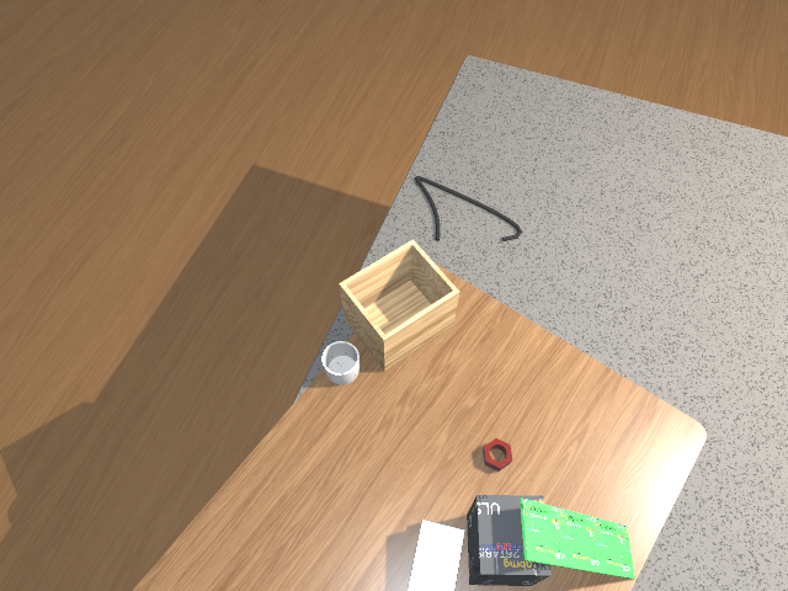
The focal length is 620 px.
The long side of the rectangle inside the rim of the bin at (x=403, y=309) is 0.10 m.
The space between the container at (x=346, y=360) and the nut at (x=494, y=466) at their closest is 0.18 m.
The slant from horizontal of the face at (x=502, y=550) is 0°.
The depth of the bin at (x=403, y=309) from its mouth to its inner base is 0.09 m.
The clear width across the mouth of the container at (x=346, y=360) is 0.04 m.
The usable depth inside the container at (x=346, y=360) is 0.04 m.
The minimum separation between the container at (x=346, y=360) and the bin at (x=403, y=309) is 0.02 m.
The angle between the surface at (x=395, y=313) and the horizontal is 0°.
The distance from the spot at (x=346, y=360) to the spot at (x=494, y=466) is 0.23 m.
